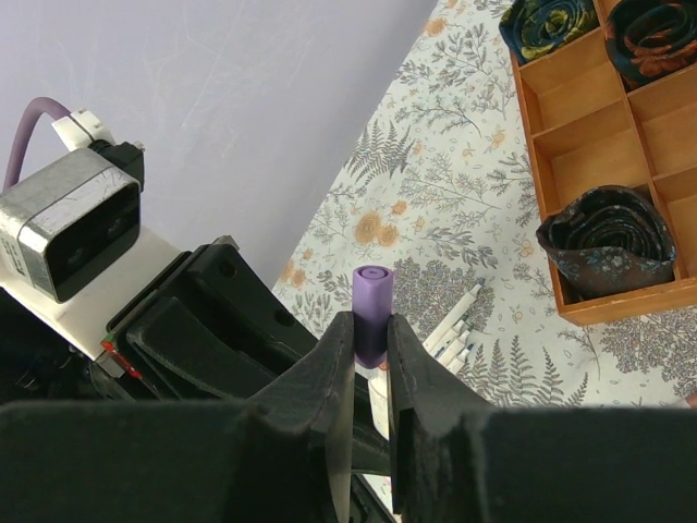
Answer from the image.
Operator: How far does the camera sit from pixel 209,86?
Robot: Depth: 61.3 centimetres.
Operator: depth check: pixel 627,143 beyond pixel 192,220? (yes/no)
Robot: No.
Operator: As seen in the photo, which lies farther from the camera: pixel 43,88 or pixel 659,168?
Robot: Pixel 43,88, it's more distant.
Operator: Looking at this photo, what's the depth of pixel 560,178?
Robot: 44.8 centimetres or so.
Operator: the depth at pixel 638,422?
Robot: Depth: 3.2 centimetres.
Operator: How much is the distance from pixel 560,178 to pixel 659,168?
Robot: That's roughly 8.6 centimetres.
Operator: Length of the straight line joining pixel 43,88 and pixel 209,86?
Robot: It's about 18.0 centimetres.
